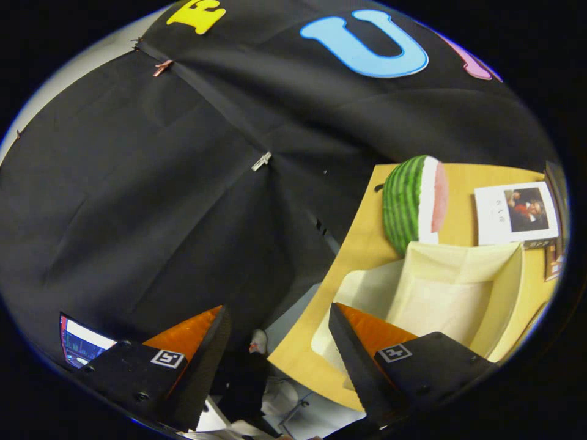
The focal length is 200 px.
<question>depth from camera for the watermelon model at (408, 205)
(Unit: inches) Just the number.</question>
<answer>15.7</answer>
<question>depth from camera for the table at (365, 244)
(Unit: inches) Just the number.</question>
<answer>21.7</answer>
<question>depth from camera for the point at (418, 146)
(Unit: inches) Just the number.</question>
<answer>23.3</answer>
<question>depth from camera for the point at (150, 109)
(Unit: inches) Just the number.</question>
<answer>20.5</answer>
<question>depth from camera for the point at (364, 266)
(Unit: inches) Just the number.</question>
<answer>19.8</answer>
<question>depth from camera for the point at (310, 190)
(Unit: inches) Just the number.</question>
<answer>42.1</answer>
<question>distance the table at (365, 244) and the point at (347, 217)
(Unit: inches) Just the number.</question>
<answer>25.0</answer>
